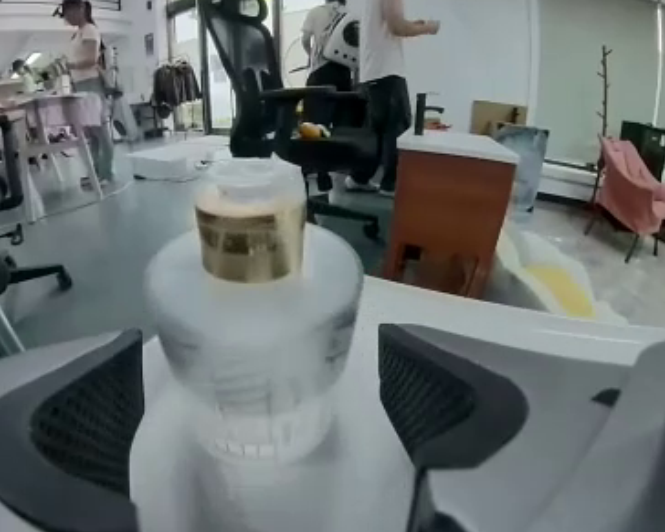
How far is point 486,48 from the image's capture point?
2.17 m

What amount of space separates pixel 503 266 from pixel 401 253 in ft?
1.27

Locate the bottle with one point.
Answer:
(249, 329)

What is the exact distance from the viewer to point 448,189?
94.2 centimetres

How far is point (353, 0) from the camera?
7.436 ft

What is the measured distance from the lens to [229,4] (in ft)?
2.27

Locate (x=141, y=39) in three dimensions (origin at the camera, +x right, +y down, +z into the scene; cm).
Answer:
(-345.2, -411.8, 315.7)

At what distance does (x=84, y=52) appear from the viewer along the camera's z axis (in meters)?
1.01

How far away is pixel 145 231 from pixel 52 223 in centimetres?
65.7

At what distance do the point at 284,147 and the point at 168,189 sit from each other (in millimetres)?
1321

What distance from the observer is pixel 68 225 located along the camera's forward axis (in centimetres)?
104.1

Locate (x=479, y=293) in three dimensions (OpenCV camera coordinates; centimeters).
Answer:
(59.3, 12.7, 111.8)

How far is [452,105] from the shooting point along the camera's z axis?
103.01 inches

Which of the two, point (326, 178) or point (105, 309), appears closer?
point (105, 309)

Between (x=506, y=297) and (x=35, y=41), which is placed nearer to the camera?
(x=506, y=297)

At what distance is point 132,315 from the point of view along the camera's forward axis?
27.00 inches

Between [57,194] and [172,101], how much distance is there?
124.68 inches
